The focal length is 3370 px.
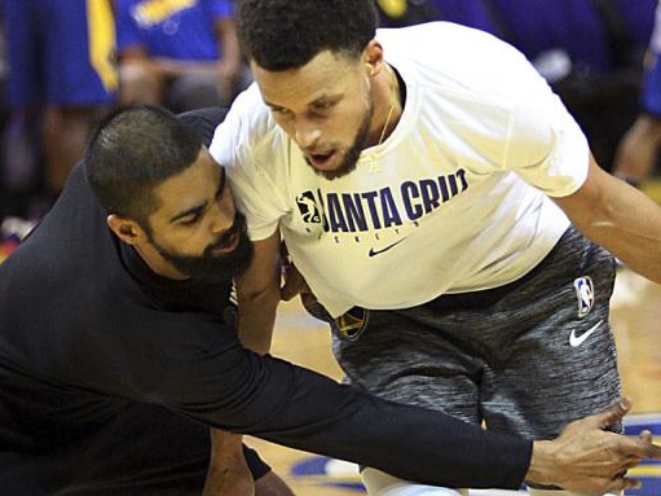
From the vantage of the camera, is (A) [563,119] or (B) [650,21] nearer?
(A) [563,119]

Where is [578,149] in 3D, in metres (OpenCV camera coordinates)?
(0.43, -0.17, 5.90)

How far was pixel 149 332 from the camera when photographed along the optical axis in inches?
227

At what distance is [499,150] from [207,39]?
1271 cm

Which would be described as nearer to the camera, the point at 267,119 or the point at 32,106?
the point at 267,119

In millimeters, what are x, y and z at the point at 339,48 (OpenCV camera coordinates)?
(15, -325, 5496)

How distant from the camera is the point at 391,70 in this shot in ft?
19.1

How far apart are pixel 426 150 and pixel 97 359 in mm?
682

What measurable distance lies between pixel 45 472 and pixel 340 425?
0.69 m

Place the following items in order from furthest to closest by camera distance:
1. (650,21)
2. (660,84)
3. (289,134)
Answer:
(650,21) → (660,84) → (289,134)

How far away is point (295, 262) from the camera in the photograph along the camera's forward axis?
248 inches

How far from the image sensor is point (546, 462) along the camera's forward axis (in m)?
5.89

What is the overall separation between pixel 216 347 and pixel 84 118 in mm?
10467

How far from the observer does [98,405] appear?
638 centimetres

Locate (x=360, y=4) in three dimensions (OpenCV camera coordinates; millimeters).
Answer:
(49, -404, 5598)

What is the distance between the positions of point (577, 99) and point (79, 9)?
17.4 ft

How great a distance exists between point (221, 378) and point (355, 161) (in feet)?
1.43

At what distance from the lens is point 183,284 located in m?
5.88

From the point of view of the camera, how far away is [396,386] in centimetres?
620

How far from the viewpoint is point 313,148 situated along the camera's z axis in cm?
556

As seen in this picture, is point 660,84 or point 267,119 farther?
point 660,84

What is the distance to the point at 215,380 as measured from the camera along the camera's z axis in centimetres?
576

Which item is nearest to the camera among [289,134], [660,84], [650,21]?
[289,134]
